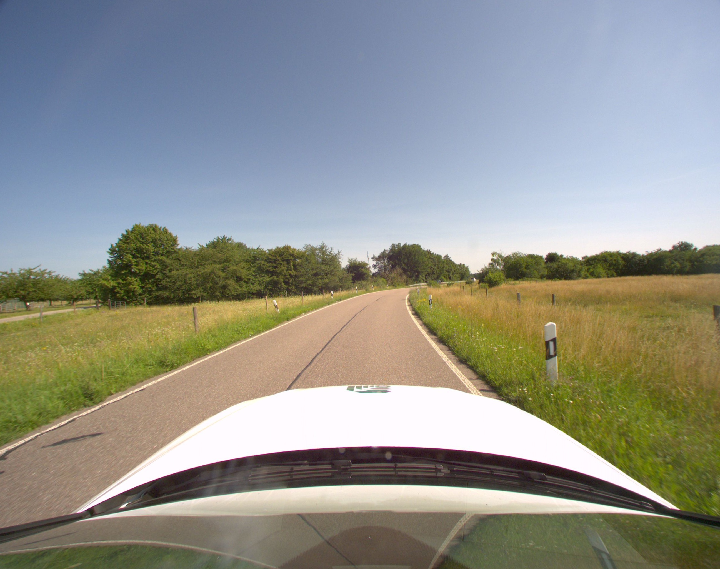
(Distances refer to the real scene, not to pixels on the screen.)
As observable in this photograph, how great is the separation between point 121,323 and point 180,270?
2584 cm

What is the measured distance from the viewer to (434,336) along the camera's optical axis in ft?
25.6

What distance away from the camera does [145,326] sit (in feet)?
54.3

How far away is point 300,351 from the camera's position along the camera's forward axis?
20.7 ft

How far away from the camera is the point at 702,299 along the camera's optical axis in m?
16.5

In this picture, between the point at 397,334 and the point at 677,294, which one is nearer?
the point at 397,334

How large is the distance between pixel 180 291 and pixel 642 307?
51.3 m

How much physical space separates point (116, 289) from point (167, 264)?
8830 millimetres

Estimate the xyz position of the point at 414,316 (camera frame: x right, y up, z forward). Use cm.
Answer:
(230, -153, 1263)

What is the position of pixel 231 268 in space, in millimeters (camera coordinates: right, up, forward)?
(-20455, 2212, 41327)

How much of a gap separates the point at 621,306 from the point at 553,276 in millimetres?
67336

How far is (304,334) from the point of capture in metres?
8.51

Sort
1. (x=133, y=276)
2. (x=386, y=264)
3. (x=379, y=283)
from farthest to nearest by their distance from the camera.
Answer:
1. (x=386, y=264)
2. (x=379, y=283)
3. (x=133, y=276)

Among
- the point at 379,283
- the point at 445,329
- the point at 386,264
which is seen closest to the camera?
the point at 445,329

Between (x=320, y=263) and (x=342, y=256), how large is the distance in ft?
15.3

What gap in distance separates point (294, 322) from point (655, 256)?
107m

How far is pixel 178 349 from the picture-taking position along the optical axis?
6.24 m

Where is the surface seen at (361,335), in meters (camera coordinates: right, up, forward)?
(-0.10, -1.52, 7.92)

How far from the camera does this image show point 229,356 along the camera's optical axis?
6.24 m

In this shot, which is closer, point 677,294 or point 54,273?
point 677,294

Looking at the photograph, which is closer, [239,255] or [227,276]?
[227,276]

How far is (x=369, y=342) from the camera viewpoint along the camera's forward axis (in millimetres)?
6922

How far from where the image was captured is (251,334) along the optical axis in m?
9.10
